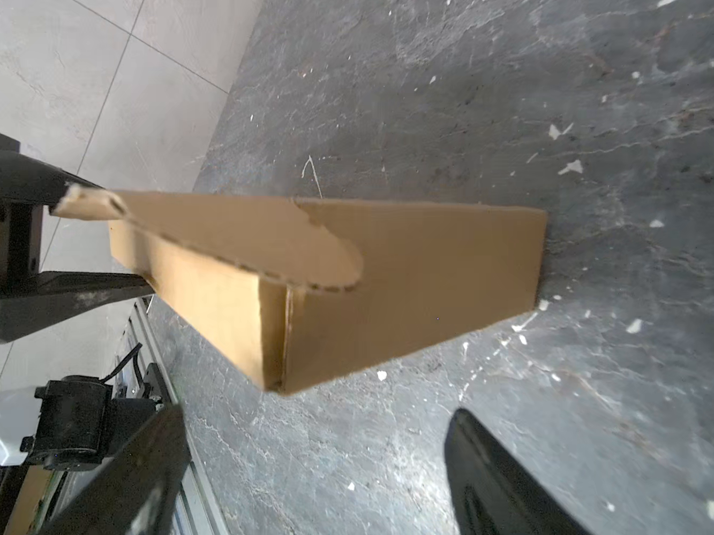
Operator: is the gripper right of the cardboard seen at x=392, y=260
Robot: no
